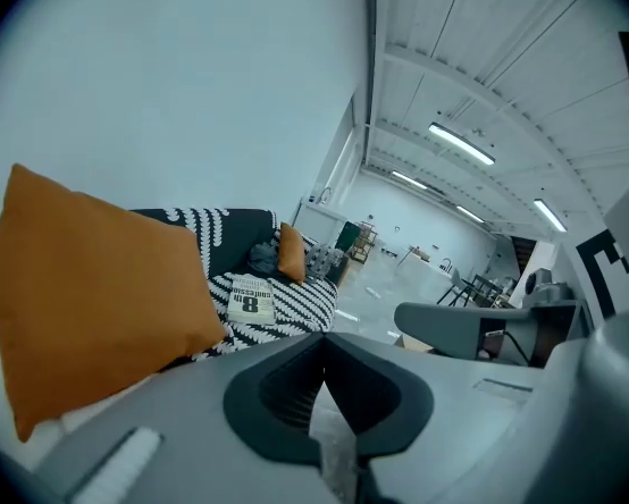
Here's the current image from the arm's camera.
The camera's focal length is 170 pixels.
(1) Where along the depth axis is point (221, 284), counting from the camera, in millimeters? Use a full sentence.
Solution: From where the picture was taken, point (221, 284) is about 693 mm away.
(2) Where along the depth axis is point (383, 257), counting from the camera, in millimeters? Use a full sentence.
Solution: From where the picture was taken, point (383, 257) is about 4601 mm away.
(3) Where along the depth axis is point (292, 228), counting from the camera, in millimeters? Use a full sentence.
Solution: From where the picture was taken, point (292, 228) is about 1030 mm away.
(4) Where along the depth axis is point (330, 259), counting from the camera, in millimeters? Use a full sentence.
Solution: From where the picture was taken, point (330, 259) is about 1121 mm away.
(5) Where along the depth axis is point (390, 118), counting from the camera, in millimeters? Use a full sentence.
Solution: From where the picture was taken, point (390, 118) is about 2618 mm away.
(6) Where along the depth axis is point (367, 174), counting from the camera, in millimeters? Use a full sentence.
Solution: From where the picture was taken, point (367, 174) is about 4656 mm away.
